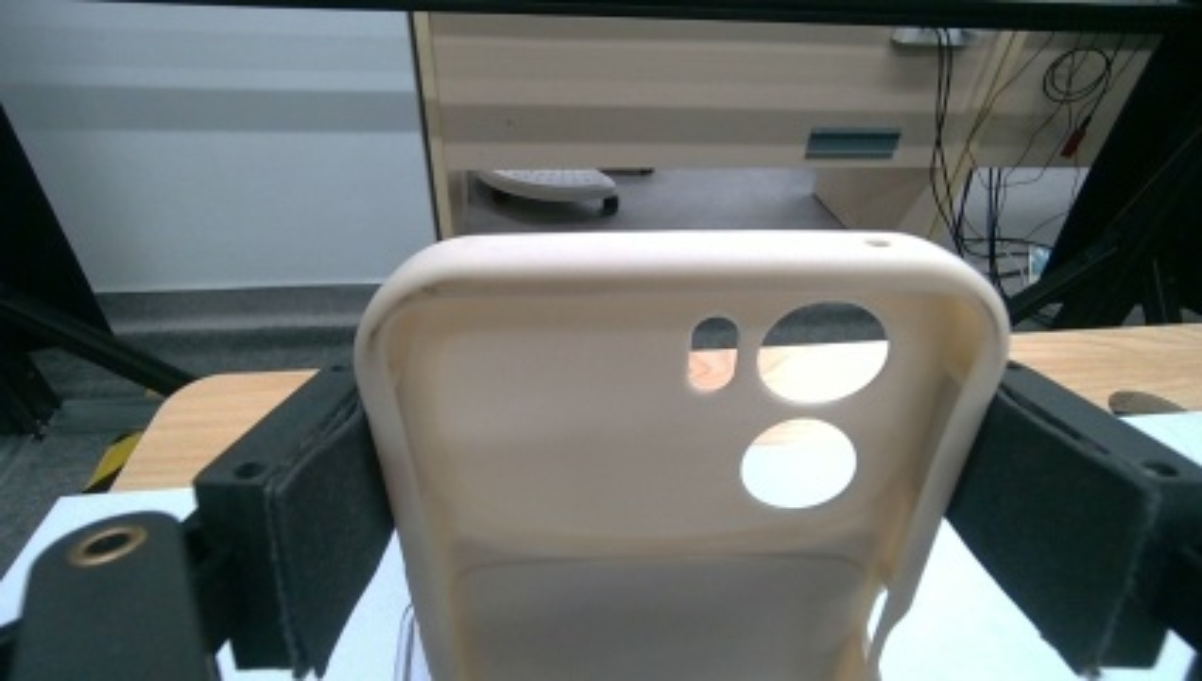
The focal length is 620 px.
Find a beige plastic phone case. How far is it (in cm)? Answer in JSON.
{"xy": [608, 560], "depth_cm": 8.9}
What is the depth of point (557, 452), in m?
0.08
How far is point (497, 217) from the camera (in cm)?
182.5
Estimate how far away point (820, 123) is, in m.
1.33
